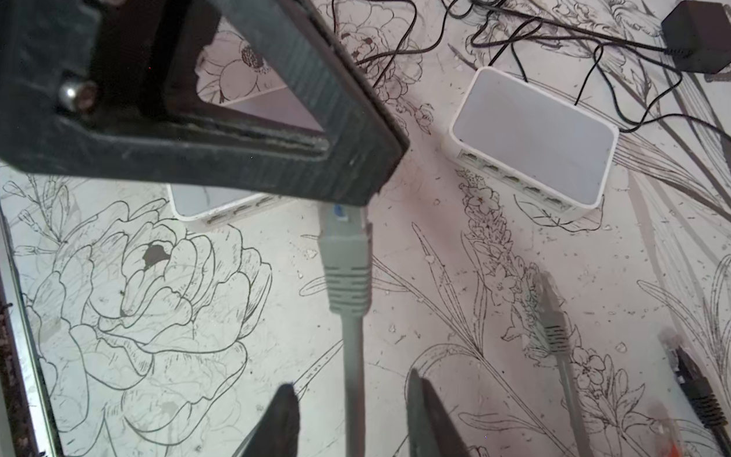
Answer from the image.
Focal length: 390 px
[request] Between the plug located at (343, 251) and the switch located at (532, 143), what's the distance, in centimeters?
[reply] Around 20.7 cm.
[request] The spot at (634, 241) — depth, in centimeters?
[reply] Somewhere near 27.0 cm.
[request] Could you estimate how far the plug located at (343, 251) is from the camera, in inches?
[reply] Maybe 3.9 in.
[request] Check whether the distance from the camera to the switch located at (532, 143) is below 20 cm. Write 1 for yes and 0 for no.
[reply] 0
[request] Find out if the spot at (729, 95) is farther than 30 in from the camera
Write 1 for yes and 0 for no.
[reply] 0
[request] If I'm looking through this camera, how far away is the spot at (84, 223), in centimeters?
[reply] Approximately 24.2 cm.
